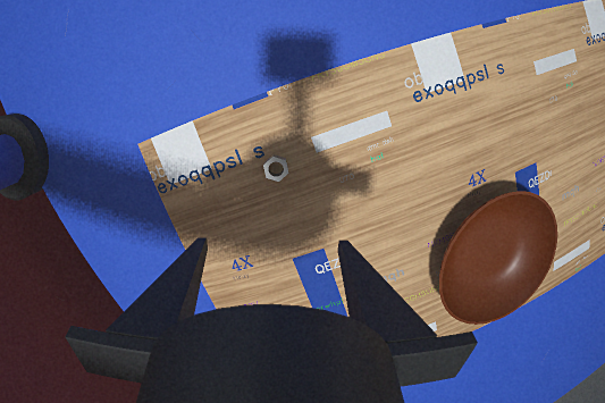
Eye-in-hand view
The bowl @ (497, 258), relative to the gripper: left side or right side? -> That's right.
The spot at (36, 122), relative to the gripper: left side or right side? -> That's left.
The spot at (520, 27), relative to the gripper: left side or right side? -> That's right.
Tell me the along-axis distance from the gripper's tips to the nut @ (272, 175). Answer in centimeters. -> 13 cm from the fingertips.
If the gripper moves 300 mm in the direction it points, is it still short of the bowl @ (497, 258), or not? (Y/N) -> N
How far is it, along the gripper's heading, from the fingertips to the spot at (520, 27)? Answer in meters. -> Close to 0.17 m.
